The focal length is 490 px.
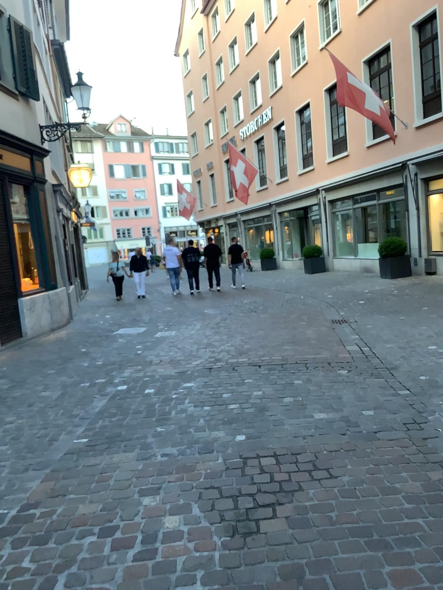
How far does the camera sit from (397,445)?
304 centimetres

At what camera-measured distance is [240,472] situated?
9.22ft

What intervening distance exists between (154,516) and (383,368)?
3002mm

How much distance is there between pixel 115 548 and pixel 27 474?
1.17 meters

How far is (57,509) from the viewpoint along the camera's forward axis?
2617mm

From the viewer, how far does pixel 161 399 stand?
4.40 meters

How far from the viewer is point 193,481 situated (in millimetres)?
2750

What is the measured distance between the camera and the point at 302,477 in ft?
8.85

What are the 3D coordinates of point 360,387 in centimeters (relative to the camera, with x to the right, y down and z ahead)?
(120, 85, 427)

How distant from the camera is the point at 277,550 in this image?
207 centimetres

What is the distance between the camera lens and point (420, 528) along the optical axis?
217 cm

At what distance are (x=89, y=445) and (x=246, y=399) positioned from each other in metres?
1.36

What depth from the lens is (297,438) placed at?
10.7 feet

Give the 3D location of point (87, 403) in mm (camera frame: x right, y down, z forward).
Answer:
(-1199, 1037, 4465)

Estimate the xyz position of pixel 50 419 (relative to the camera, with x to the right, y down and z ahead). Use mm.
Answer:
(-1414, 1092, 4121)
